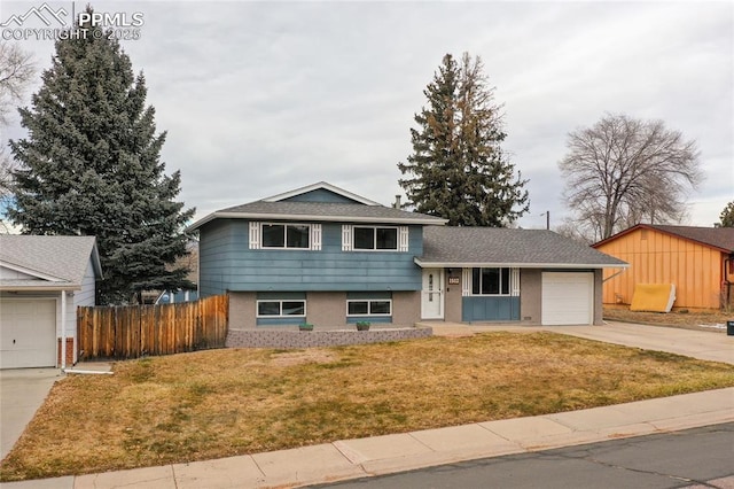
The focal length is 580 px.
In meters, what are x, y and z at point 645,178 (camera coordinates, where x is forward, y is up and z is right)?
(46.69, 5.34, 22.51)

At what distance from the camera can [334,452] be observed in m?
8.23

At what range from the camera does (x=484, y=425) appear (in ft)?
31.4

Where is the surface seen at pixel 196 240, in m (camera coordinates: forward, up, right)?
(26.56, 0.18, -7.84)

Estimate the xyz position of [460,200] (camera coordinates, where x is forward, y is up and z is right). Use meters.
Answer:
(39.97, 3.06, 6.48)

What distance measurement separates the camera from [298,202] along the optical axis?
73.5 ft

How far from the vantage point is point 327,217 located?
2038 centimetres

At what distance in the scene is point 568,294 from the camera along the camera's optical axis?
81.0 feet

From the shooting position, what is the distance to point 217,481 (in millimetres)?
7156

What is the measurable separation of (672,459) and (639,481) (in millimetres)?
1190

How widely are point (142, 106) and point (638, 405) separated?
78.2ft

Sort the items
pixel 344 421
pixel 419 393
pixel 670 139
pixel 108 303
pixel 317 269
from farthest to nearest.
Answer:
pixel 670 139 > pixel 108 303 > pixel 317 269 > pixel 419 393 > pixel 344 421

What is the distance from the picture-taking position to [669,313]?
2997 centimetres

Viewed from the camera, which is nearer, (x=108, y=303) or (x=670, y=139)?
(x=108, y=303)

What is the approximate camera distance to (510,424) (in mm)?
9648

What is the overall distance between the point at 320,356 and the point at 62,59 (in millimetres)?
19031

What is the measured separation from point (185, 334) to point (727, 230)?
33684 mm

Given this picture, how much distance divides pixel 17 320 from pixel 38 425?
705 centimetres

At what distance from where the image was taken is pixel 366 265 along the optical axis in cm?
2139

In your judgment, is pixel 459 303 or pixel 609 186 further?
pixel 609 186

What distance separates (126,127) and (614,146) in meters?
38.5

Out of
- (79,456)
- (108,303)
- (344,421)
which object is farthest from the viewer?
(108,303)

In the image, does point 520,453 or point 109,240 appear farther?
point 109,240
